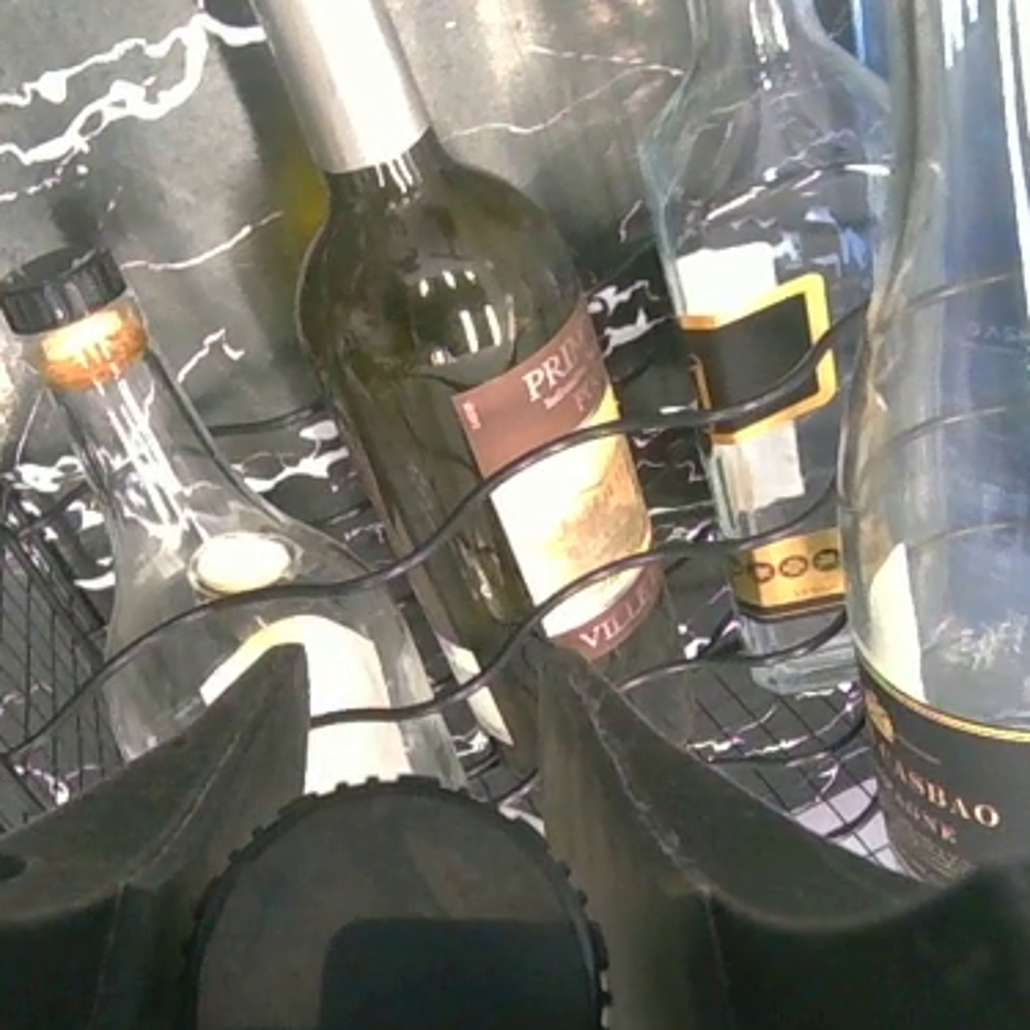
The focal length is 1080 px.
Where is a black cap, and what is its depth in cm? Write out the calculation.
Pixel: (64, 284)
Endpoints: (4, 315), (115, 260)
Apparent span = √((115 − 4)² + (315 − 260)²) = 124 px
Physical span ≈ 2.8 cm
Distance from the camera = focal length × physical span / apparent span = 1080 × 2.8 / 124 = 24.4 cm
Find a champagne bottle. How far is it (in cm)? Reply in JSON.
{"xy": [449, 339], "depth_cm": 26.3}
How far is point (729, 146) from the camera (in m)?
0.265
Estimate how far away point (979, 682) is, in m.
0.240
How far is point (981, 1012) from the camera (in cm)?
3.7
